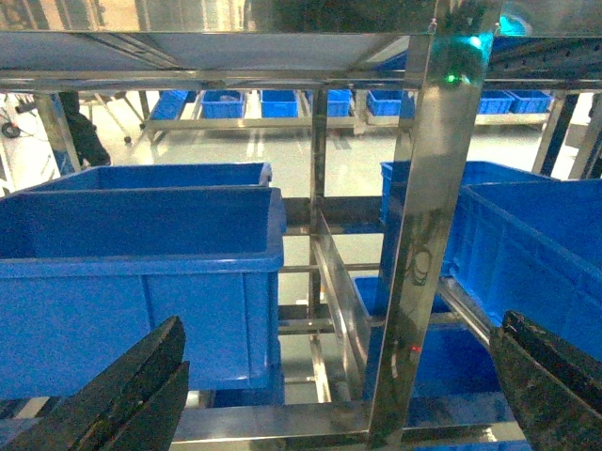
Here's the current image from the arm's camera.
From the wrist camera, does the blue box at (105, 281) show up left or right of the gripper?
Left
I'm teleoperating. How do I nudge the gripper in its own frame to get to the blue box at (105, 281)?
20.9 cm to the left; 16.0 cm down; 22.5 cm forward
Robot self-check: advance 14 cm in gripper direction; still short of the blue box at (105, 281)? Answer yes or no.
Yes
